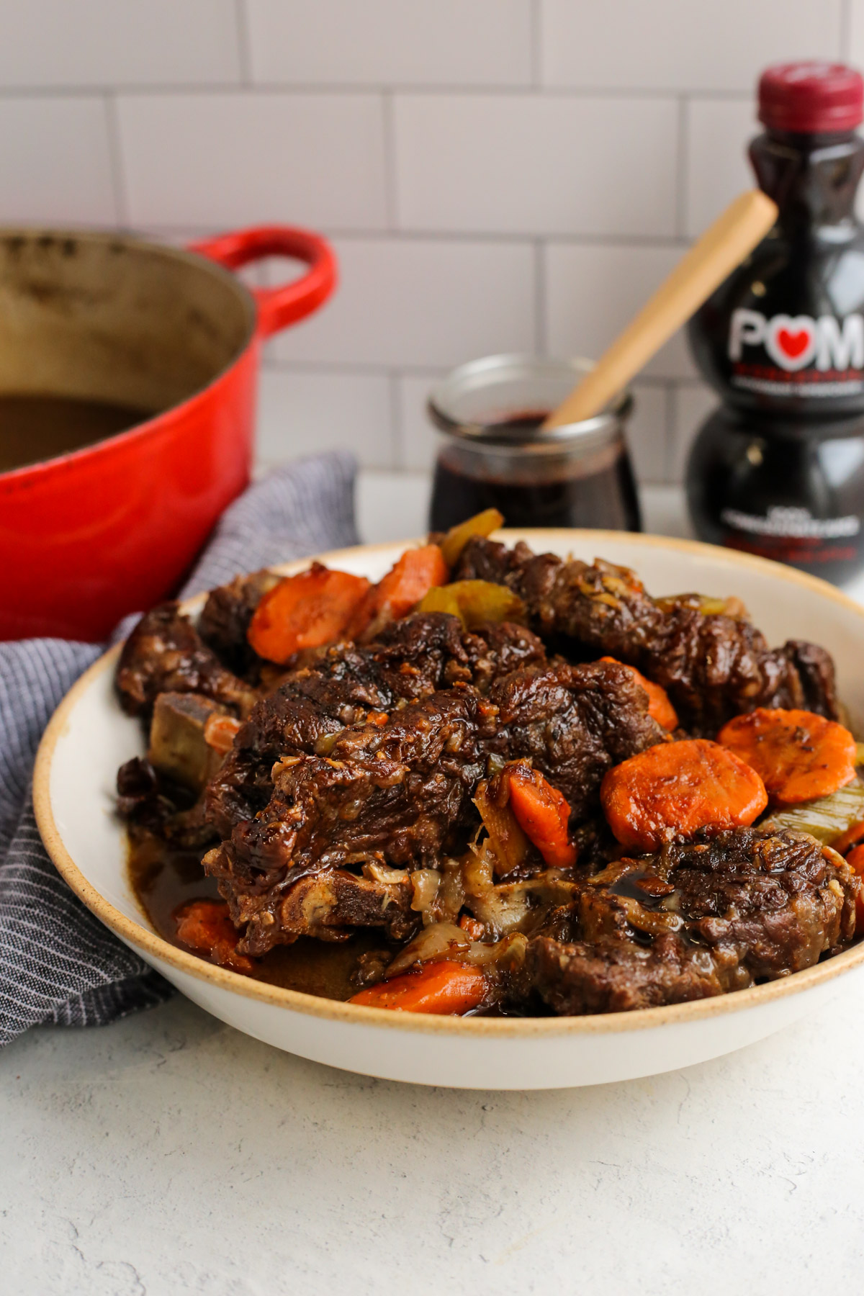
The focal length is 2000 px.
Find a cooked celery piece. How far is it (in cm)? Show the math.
Location: (474, 602)
Opposite edges: (423, 597), (523, 605)
Apparent size = √((523 − 423)² + (605 − 597)²) = 100 px
True size ≈ 3.1 cm
Distance = focal length × true size / apparent size = 2000 × 3.1 / 100 = 62.0 cm
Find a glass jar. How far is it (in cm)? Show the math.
Location: (526, 451)
Opposite edges: (428, 407), (635, 492)
Apparent size = √((635 − 428)² + (492 − 407)²) = 224 px
True size ≈ 8.1 cm
Distance = focal length × true size / apparent size = 2000 × 8.1 / 224 = 72.3 cm
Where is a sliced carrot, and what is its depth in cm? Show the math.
Location: (679, 793)
Opposite edges: (603, 805), (760, 780)
Apparent size = √((760 − 603)² + (805 − 780)²) = 159 px
True size ≈ 4.4 cm
Distance = focal length × true size / apparent size = 2000 × 4.4 / 159 = 55.3 cm
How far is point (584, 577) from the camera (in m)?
0.60
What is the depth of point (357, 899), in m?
0.53
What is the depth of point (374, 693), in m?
0.56
